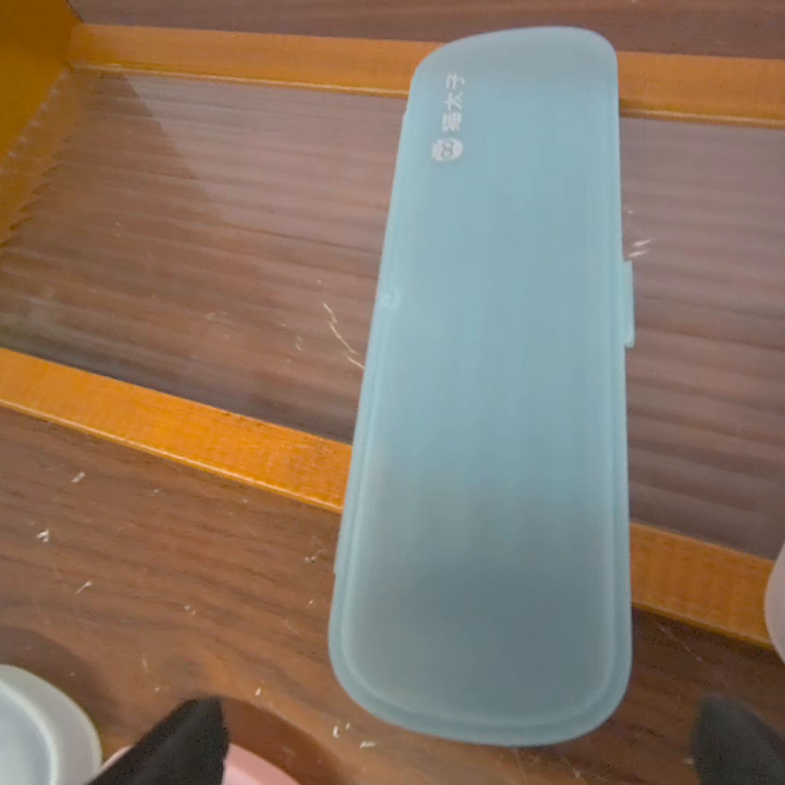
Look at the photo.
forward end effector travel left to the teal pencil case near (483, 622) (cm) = 3.2
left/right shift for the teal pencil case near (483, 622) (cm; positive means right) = 1.2
